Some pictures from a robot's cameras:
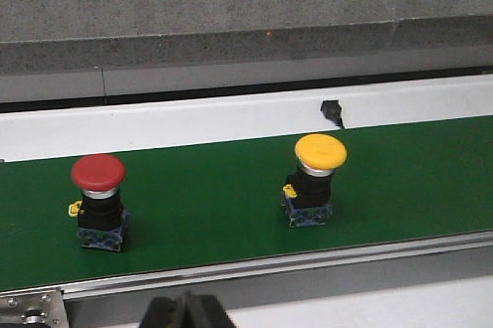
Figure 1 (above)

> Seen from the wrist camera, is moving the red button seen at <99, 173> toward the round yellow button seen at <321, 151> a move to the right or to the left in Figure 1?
right
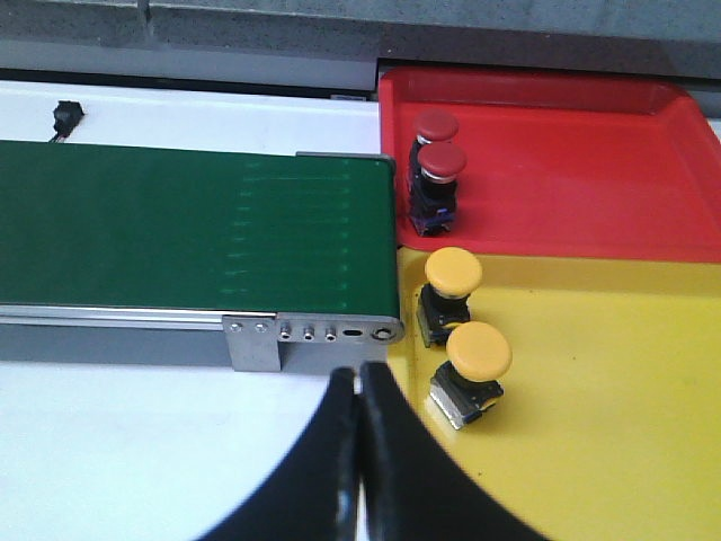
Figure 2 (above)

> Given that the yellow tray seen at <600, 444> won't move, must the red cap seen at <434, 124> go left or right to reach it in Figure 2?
right
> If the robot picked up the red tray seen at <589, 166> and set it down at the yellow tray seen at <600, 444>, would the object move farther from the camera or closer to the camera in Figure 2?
closer
